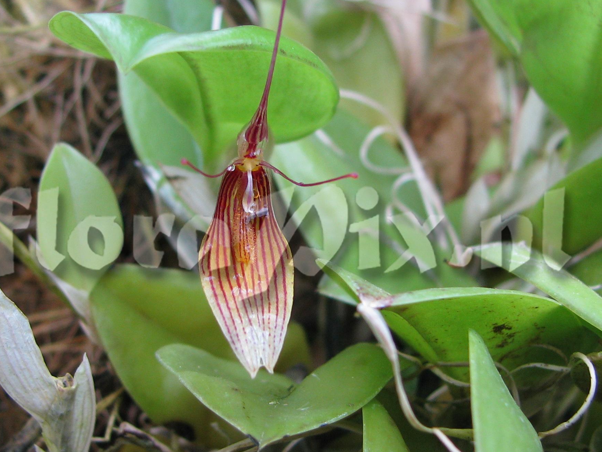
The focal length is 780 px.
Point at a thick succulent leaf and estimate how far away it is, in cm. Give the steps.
Pixel: (212, 74)
Edge pixels: (50, 25), (333, 113)
Apparent size = sqrt((333 - 50)^2 + (113 - 25)^2) = 296 px
Physical size: about 2.7 cm
Depth = focal length * physical size / apparent size = 780 * 2.7 / 296 = 7.1 cm
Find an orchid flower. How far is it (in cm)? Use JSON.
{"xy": [250, 243], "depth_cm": 6.9}
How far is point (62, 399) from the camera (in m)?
0.07
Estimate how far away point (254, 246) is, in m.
0.07
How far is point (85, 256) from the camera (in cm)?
8.4
